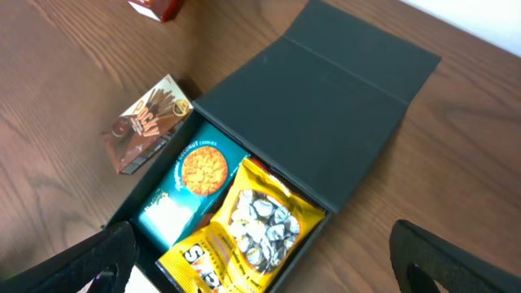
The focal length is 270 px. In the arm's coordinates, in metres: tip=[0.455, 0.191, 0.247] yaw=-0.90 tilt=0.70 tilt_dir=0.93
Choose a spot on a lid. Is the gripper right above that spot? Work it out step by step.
Lid: pixel (310, 104)
Where the gripper would land: (298, 221)
Error right in the image ≈ 0.018 m
Error up in the image ≈ 0.137 m
Image right, in the arm's axes = (cos(yaw), sin(yaw)) = (cos(-0.90), sin(-0.90)) = (0.622, -0.783)
Image up, in the arm's axes = (-sin(yaw), cos(yaw)) = (0.783, 0.622)
Move = error right × image right + error up × image up = 0.018 × (0.622, -0.783) + 0.137 × (0.783, 0.622) = (0.118, 0.071) m
Target = tip + move = (0.455, 0.191) + (0.118, 0.071) = (0.573, 0.262) m
Length of the move = √(0.118² + 0.071²) = 0.138 m
Lined up (within 0.02 m)? 0.138 ≥ 0.02, so no
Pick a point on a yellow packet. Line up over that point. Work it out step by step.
Yellow packet: pixel (229, 259)
Where the gripper would land: (298, 221)
Error right in the image ≈ -0.077 m
Error up in the image ≈ -0.042 m
Image right, in the arm's axes = (cos(yaw), sin(yaw)) = (cos(-0.90), sin(-0.90)) = (0.622, -0.783)
Image up, in the arm's axes = (-sin(yaw), cos(yaw)) = (0.783, 0.622)
Move = error right × image right + error up × image up = -0.077 × (0.622, -0.783) + (-0.042) × (0.783, 0.622) = (-0.081, 0.034) m
Target = tip + move = (0.455, 0.191) + (-0.081, 0.034) = (0.374, 0.225) m
Length of the move = √((-0.081)² + 0.034²) = 0.088 m
Lined up before the move (within 0.02 m)? 0.088 ≥ 0.02, so no
